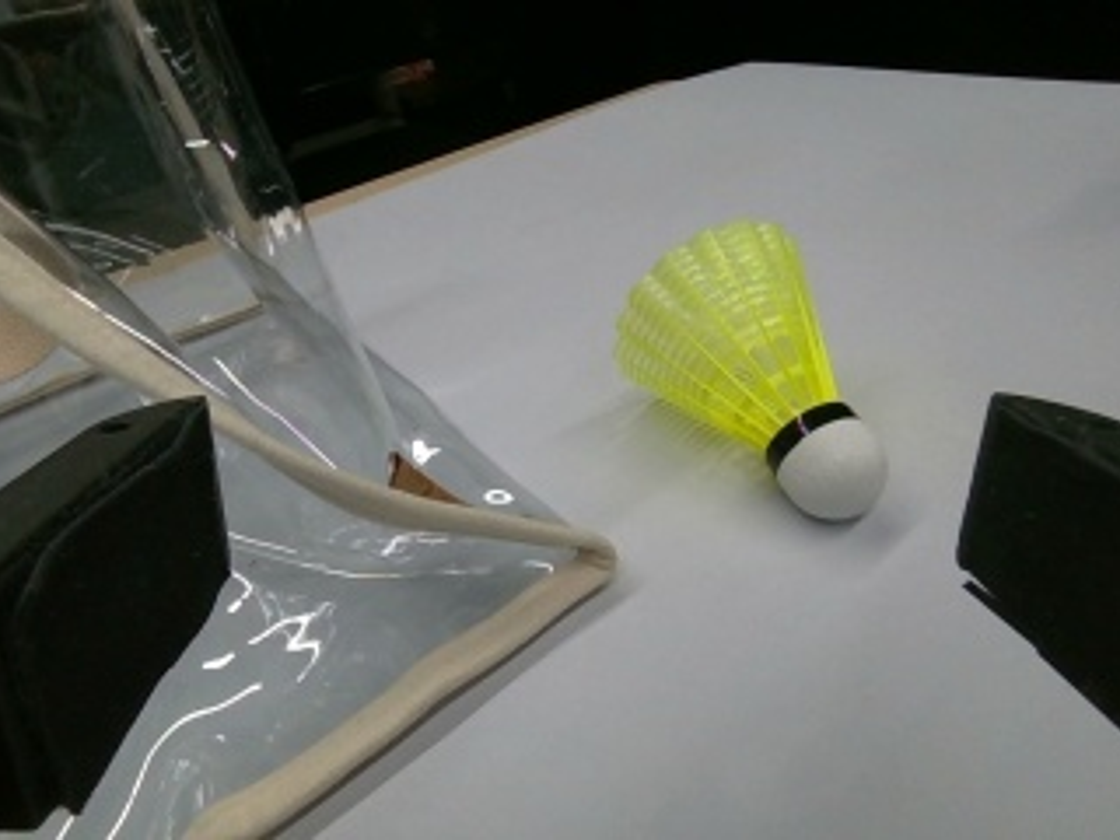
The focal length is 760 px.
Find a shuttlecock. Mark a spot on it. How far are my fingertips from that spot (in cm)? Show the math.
Where the fingertips would meet: at (603, 470), depth ≈ 11.4 cm
Shuttlecock: at (722, 348), depth ≈ 20.8 cm
Forward = object depth − fingertip depth = 20.8 − 11.4 = 9.4 cm
Right of the fingertips ≈ 4.1 cm
Down from the fingertips ≈ -2.7 cm
Straight-line distance = √(forward² + right² + down²) = √(9.4² + 4.1² + (-2.7)²) = 10.6 cm
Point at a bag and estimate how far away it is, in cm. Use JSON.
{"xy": [68, 274], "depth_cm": 16.4}
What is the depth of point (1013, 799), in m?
0.138
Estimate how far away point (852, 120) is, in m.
0.490
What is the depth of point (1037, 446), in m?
0.075
